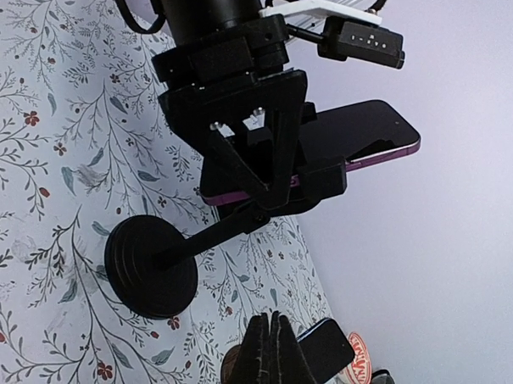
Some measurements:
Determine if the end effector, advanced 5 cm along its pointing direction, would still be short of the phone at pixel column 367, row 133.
yes
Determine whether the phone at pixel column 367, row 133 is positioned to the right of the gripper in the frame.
yes
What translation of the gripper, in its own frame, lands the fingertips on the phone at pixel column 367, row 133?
right 6.6 cm; up 3.7 cm; forward 11.5 cm
